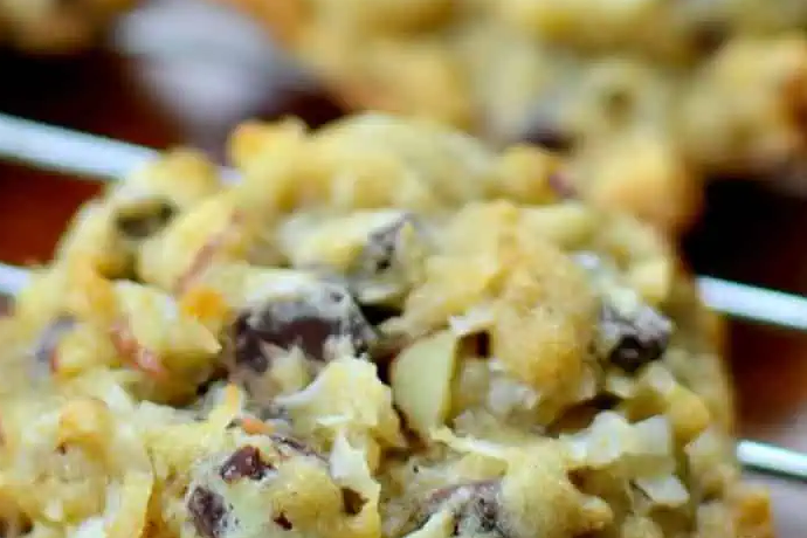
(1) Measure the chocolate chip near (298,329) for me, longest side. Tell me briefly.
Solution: The estimate for the length of the chocolate chip near (298,329) is 1.1 cm.
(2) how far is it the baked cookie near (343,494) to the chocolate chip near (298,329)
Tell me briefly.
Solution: The baked cookie near (343,494) and the chocolate chip near (298,329) are 1.5 cm apart.
